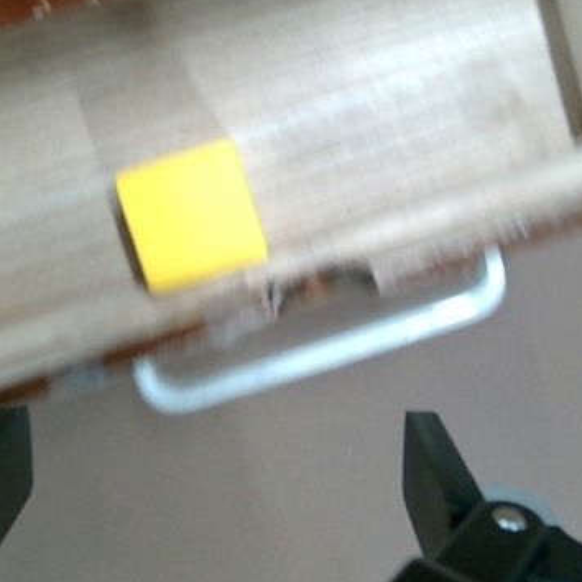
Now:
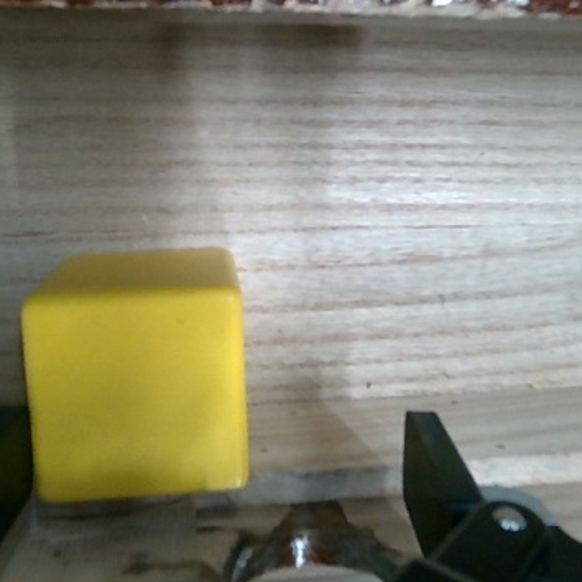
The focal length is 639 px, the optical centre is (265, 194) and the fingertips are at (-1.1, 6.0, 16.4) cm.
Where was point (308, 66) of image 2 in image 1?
[242, 13]
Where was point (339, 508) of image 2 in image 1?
[336, 260]
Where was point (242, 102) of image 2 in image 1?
[212, 48]
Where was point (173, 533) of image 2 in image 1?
[235, 291]
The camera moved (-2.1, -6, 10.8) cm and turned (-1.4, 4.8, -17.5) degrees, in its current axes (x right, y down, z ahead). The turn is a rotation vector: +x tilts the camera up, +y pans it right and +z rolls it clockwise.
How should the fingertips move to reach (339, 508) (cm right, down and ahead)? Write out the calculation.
Match in image 1: (336, 260)
Lens distortion: small
Corrected for the turn = (336, 260) rotated by (1.4, -4.8, 17.5) degrees = (262, 254)
Disparity in y = 254 - 508 = -254 px
Pixels from centre = 254 - 194 = 60 px
Depth = (focal length * move down - pixels from centre * move ahead) / disparity = (639 * (-6) - 60 * 10.8) / (-254) = (-3834 - 648) / (-254) = -4482 / (-254) = 17.6 cm
Right of the camera = (x - centre x) * depth / focal length = (339 - 265) * 17.6 / 639 = 2.0 cm
Down from the camera = (y - centre y) * depth / focal length = (508 - 194) * 17.6 / 639 = 8.6 cm
From the fingertips = (right, down, depth) - fingertips = (2.0, 8.6, 17.6) - (-1.1, 6.0, 16.4) = (3.1, 2.6, 1.2) cm
Would closing now pinch that exact spot? no
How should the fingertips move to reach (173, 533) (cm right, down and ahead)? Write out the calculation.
Match in image 1: (235, 291)
Lens distortion: small
Corrected for the turn = (235, 291) rotated by (1.4, -4.8, 17.5) degrees = (156, 254)
Disparity in y = 254 - 533 = -279 px
Pixels from centre = 254 - 194 = 60 px
Depth = (focal length * move down - pixels from centre * move ahead) / disparity = (639 * (-6) - 60 * 10.8) / (-279) = (-3834 - 648) / (-279) = -4482 / (-279) = 16.1 cm
Right of the camera = (x - centre x) * depth / focal length = (173 - 265) * 16.1 / 639 = -2.3 cm
Down from the camera = (y - centre y) * depth / focal length = (533 - 194) * 16.1 / 639 = 8.5 cm
From the fingertips = (right, down, depth) - fingertips = (-2.3, 8.5, 16.1) - (-1.1, 6.0, 16.4) = (-1.2, 2.5, -0.3) cm
Would closing now pinch that exact spot? no
